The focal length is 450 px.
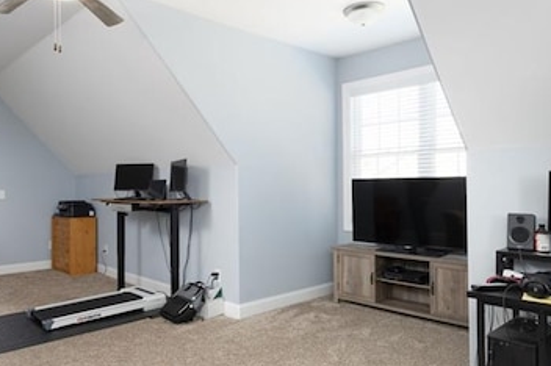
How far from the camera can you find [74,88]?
4753 millimetres

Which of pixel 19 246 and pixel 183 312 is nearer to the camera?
pixel 183 312

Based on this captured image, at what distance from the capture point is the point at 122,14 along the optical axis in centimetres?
344

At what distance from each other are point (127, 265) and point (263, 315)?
2.22m

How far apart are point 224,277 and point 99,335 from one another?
1.30 m

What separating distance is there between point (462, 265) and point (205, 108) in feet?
8.52

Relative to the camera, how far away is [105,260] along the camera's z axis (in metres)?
6.09

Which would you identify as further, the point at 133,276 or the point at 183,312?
the point at 133,276

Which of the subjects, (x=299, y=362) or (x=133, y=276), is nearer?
(x=299, y=362)

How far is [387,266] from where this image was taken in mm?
4747

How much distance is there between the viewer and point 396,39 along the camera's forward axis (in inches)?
186

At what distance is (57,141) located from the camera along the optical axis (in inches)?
240

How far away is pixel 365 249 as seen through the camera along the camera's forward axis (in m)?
4.82

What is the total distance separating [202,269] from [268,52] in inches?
89.4

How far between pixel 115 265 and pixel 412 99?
4.16 metres

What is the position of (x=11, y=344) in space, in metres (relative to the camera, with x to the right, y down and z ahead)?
(-2.08, 1.28, 3.27)

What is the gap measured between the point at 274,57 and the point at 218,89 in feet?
2.64

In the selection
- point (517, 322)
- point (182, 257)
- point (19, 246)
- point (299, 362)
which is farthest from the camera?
point (19, 246)

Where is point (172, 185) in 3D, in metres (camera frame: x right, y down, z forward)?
(-1.07, 0.03, 4.56)

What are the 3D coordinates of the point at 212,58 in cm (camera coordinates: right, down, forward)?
(-58, -109, 397)

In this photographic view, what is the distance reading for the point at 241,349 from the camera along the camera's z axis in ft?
11.3

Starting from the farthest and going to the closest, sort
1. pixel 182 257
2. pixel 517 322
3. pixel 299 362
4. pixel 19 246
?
pixel 19 246
pixel 182 257
pixel 299 362
pixel 517 322

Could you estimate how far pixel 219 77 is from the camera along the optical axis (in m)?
4.06
